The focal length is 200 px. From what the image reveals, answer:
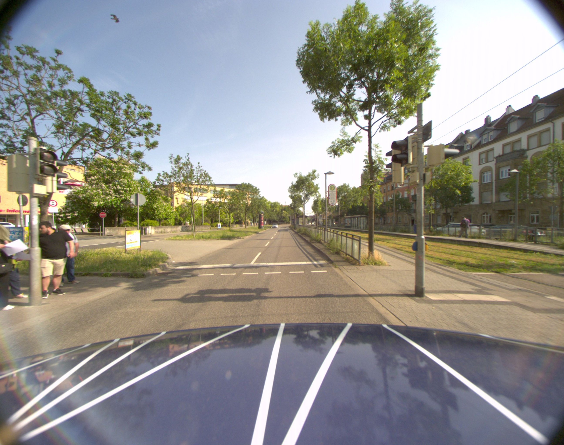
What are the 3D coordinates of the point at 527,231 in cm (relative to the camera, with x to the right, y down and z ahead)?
(1490, 40, 1209)

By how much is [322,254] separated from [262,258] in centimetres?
283

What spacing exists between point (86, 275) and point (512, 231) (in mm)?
22238

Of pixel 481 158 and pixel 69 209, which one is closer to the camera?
pixel 69 209

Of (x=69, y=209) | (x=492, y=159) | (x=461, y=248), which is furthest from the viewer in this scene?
(x=492, y=159)

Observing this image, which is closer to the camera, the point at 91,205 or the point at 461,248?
the point at 461,248

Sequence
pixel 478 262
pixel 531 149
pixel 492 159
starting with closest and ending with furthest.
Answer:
1. pixel 478 262
2. pixel 531 149
3. pixel 492 159

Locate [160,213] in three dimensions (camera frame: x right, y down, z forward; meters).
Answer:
(-16.39, -1.50, 26.46)

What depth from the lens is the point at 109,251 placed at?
1030 centimetres

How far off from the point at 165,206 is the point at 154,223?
4264 millimetres

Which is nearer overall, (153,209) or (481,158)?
(153,209)

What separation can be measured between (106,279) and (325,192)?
432 inches

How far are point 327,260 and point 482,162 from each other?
45.0 meters

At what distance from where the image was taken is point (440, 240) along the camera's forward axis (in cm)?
1502

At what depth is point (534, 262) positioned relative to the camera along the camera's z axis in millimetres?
8034

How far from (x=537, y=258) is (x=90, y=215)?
115ft

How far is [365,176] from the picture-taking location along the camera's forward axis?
711 centimetres

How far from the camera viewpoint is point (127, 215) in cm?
2536

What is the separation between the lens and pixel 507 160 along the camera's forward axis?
2991cm

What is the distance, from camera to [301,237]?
2036 cm

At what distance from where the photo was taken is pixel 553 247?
10.3m

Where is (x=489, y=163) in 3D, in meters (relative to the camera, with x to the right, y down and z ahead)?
(35.06, -10.46, 33.59)

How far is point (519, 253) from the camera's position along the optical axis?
9871 millimetres
